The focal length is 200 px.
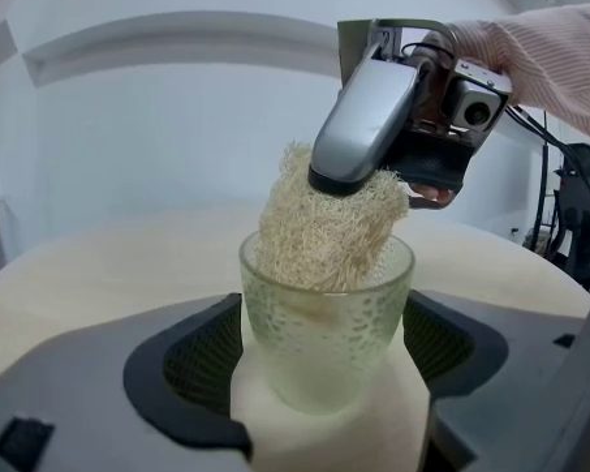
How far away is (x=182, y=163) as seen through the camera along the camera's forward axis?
691 mm

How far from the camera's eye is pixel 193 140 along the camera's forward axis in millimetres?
670

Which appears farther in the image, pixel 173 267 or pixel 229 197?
pixel 229 197

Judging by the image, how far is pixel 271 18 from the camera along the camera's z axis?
0.456 m

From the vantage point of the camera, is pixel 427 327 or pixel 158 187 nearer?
pixel 427 327

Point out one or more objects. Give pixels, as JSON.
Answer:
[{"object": "straw-coloured loofah sponge", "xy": [324, 223]}]

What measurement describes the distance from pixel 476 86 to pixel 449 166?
0.176ft

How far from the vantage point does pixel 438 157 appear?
0.094 meters

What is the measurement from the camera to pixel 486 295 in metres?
0.208

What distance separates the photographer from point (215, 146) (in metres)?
0.691

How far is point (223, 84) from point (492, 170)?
171.7cm

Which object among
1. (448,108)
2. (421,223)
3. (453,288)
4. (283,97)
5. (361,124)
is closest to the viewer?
(361,124)

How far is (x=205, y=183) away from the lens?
0.728 meters

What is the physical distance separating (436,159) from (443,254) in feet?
1.043

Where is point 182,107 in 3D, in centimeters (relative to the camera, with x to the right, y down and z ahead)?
(-45.4, -46.7, 62.3)

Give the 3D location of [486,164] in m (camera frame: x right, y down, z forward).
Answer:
(1.275, -0.426, 0.879)

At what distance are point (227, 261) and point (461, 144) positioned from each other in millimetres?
321

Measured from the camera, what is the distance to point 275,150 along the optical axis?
2.395ft
